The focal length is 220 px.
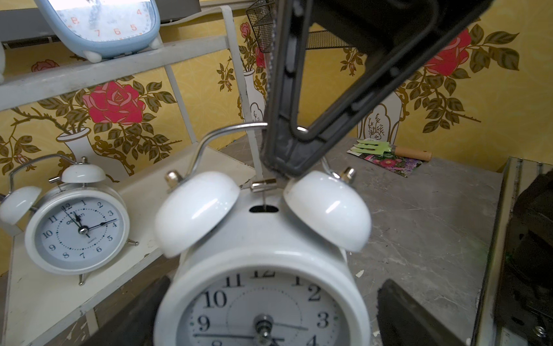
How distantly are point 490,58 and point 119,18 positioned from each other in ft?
2.21

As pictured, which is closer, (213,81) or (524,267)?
(524,267)

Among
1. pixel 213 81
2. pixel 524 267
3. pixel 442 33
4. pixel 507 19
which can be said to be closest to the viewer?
pixel 442 33

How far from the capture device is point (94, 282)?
0.21 meters

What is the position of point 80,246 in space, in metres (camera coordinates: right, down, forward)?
(-0.189, 0.066, 0.205)

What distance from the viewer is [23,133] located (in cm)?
44.5

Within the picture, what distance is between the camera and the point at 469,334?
11.02 inches

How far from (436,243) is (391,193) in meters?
0.13

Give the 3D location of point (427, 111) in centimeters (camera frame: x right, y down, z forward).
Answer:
(40.4, -15.7, 59.5)

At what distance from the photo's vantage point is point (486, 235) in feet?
1.24

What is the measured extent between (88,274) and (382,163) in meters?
0.59

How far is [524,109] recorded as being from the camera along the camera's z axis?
1.555 feet

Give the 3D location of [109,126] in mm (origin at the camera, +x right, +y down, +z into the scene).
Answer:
(-435, -113, 551)

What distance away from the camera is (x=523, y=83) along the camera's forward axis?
0.46 meters

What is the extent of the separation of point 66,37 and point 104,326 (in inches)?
9.26

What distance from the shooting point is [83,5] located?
0.613 ft

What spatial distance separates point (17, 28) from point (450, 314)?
0.71 meters

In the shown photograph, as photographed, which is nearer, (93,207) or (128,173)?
(93,207)

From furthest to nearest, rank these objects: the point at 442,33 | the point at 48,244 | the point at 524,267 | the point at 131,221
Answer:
the point at 524,267 → the point at 131,221 → the point at 48,244 → the point at 442,33

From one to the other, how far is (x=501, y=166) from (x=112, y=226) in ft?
2.55

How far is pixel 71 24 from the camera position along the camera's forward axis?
0.18 meters

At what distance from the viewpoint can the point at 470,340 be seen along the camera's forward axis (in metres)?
0.28

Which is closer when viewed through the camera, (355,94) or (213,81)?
(355,94)
